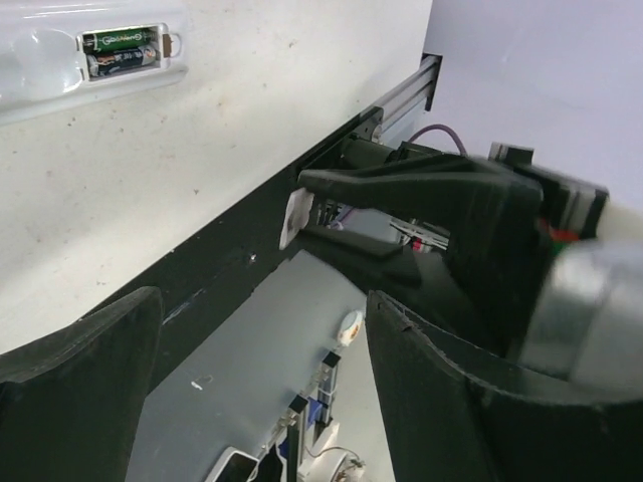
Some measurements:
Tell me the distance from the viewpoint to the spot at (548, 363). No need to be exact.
Roughly 14 cm from the viewpoint.
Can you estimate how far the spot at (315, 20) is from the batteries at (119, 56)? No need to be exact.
Around 22 cm.
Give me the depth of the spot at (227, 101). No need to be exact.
I'd say 33 cm.
